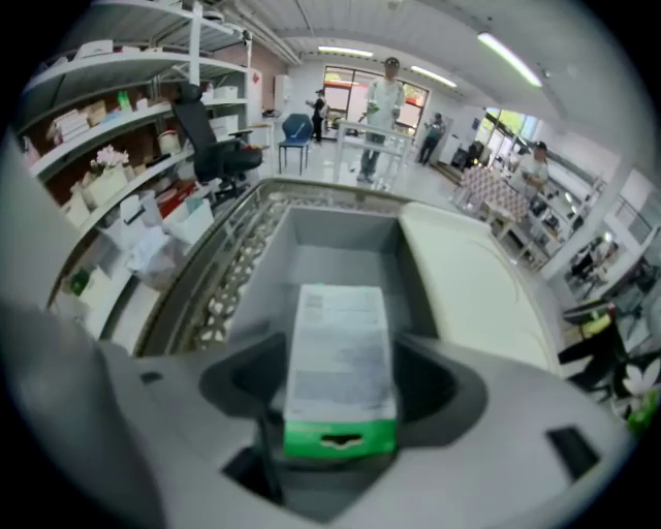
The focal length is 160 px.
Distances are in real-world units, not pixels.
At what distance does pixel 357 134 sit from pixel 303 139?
349.7 cm

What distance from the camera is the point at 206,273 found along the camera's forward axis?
6.58 inches

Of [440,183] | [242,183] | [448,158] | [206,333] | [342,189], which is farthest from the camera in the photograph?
[448,158]

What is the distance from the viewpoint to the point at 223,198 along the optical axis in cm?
125.2

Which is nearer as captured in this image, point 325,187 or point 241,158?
point 325,187

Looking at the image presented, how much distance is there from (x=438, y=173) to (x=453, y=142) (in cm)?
168.5

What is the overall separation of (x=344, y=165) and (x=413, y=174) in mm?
1741

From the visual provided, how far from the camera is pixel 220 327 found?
13.2cm

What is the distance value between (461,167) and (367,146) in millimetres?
5782

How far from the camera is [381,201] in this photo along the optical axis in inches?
13.00

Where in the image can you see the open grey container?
(336,243)

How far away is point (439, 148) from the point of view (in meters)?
4.16

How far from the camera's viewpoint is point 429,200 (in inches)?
85.81

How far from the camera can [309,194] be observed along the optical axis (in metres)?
0.31

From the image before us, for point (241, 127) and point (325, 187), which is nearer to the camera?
point (325, 187)

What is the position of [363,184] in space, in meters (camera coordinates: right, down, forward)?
(0.414, -1.099, 2.119)

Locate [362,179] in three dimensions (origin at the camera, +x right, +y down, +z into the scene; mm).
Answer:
(420, -1236, 2211)

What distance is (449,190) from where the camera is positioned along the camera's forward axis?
2.88 m
